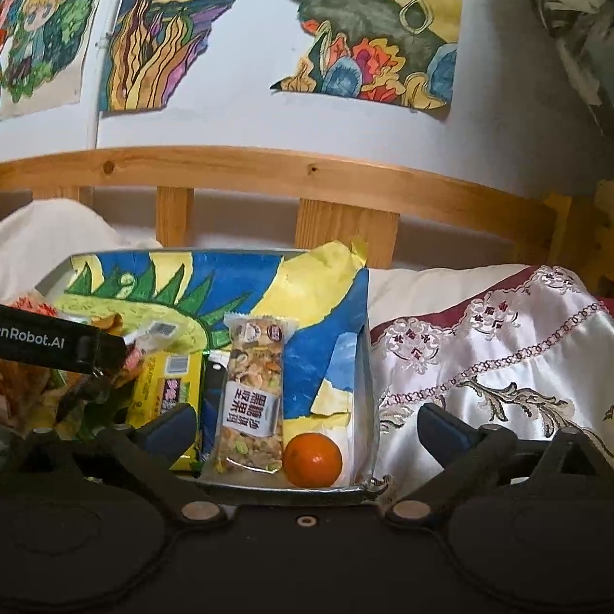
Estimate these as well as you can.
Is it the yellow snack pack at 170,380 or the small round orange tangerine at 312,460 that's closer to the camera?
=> The small round orange tangerine
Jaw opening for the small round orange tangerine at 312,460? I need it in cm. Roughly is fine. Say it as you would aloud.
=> Three centimetres
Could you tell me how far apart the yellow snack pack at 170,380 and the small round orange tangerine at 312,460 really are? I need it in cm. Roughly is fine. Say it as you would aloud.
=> Eleven centimetres
